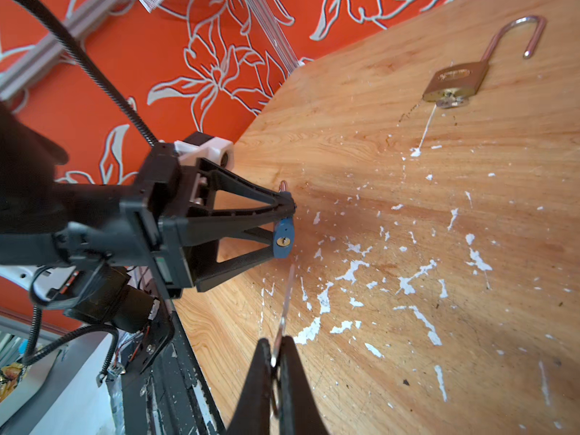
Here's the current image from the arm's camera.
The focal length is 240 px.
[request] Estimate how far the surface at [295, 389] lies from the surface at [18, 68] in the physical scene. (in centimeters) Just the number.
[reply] 76.2
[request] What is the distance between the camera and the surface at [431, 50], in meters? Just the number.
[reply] 0.406
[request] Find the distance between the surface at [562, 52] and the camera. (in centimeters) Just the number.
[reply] 26.3
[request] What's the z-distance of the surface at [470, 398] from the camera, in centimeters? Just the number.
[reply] 16.1
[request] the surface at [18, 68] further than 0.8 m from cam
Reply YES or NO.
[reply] NO
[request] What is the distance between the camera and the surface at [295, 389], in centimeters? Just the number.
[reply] 6.9
